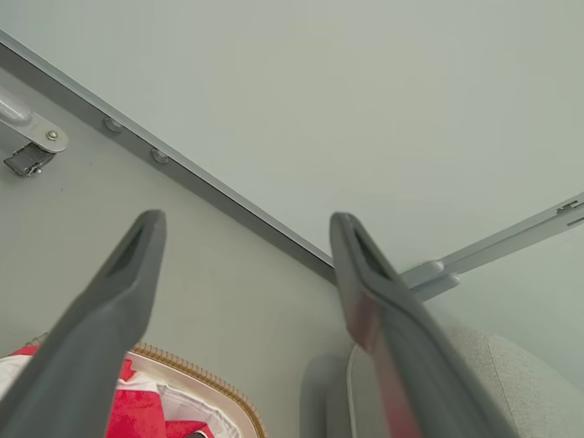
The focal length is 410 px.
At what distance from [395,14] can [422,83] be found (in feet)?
0.368

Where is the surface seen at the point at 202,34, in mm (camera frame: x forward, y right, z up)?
(535, -120, 252)

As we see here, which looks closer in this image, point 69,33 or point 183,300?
point 69,33

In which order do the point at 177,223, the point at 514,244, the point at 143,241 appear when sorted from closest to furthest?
the point at 143,241, the point at 177,223, the point at 514,244

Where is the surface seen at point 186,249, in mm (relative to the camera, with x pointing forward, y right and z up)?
(700, -183, -54)

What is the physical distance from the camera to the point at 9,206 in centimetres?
49.7

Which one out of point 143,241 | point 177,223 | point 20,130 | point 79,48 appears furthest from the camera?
point 177,223

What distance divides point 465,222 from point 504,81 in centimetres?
29.1

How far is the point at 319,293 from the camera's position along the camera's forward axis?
93.8 cm

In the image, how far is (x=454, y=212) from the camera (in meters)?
0.791

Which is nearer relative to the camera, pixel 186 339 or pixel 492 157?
pixel 186 339

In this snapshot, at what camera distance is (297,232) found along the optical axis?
831mm

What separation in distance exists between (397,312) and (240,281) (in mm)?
705

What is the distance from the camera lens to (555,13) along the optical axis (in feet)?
1.735

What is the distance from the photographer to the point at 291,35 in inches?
21.27

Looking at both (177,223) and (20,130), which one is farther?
(177,223)

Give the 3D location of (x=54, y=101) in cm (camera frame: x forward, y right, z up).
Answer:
(63.1, -39.8, 19.8)

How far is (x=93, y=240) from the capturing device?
573mm

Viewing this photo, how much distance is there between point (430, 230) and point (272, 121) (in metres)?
0.391

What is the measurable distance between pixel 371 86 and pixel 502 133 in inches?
8.83

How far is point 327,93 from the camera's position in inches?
23.88

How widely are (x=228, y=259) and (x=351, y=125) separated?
329mm

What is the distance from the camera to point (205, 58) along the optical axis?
55.9 cm
